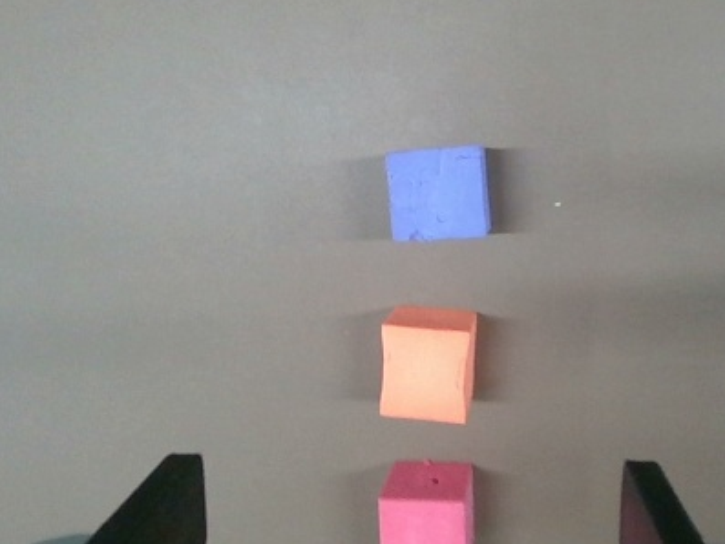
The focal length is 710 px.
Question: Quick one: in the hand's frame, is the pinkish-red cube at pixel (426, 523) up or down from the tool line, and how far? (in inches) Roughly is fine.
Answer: 6 in down.

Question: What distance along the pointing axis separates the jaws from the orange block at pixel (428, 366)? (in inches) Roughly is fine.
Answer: 12 in.

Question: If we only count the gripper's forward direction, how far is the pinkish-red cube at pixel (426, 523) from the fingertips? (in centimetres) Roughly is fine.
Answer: 31 cm.

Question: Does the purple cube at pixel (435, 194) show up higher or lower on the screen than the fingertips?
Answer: Higher.

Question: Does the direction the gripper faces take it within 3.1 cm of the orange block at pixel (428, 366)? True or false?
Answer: False.

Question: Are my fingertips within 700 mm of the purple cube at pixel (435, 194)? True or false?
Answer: True.

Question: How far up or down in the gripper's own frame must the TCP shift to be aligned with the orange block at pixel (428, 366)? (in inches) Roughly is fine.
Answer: 2 in down.

